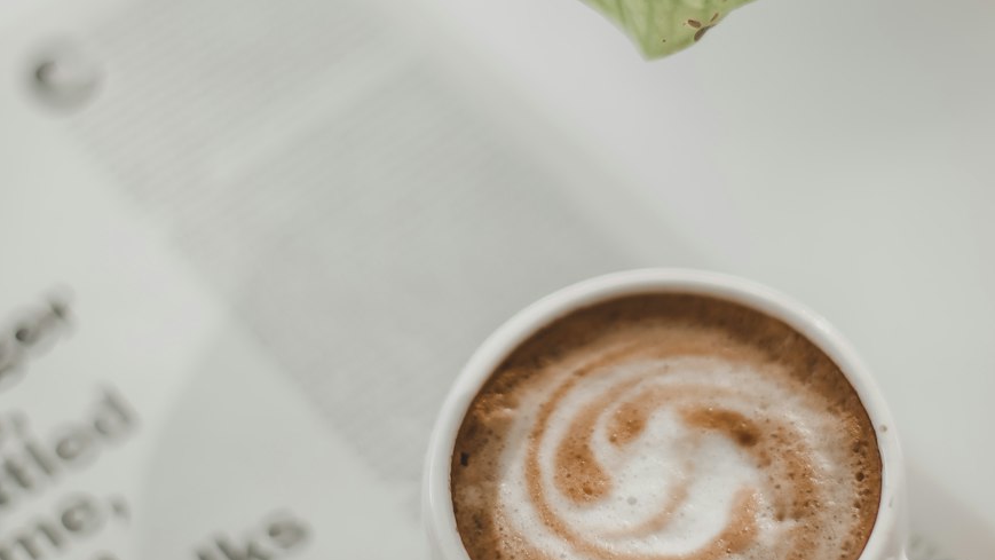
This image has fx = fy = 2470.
### So how far away from us is the mug rim near (594, 298) in this picture (cm)? Round it. Write numbers in words.
Forty-eight centimetres

